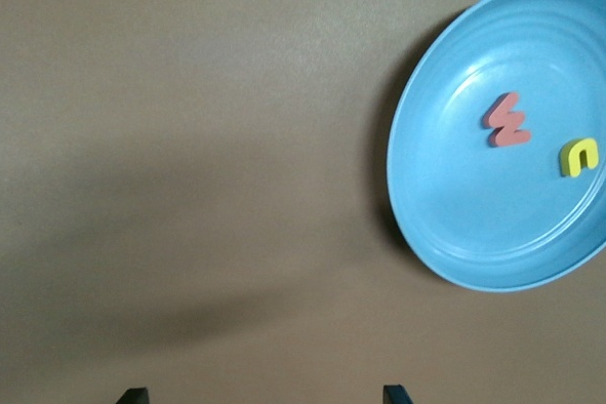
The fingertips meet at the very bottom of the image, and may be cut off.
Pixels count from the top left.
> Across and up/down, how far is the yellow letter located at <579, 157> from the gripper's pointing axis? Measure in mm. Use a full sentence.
The alignment correction needed for the yellow letter located at <579, 157> in gripper coordinates is 219 mm to the right and 110 mm up.
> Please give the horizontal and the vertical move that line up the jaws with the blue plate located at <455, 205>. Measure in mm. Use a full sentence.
For a straight-on approach to the blue plate, shift the end effector 128 mm to the right and 76 mm up.
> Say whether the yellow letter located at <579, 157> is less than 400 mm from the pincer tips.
yep
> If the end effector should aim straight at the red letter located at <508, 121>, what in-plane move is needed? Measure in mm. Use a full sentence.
Centering the claw on the red letter located at <508, 121> means moving it 154 mm to the right and 131 mm up.
